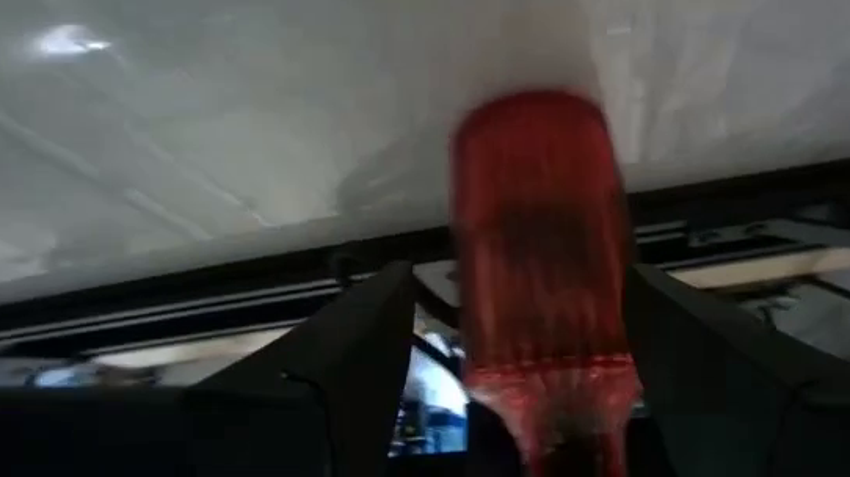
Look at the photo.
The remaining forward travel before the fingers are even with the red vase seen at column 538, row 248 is 4cm.
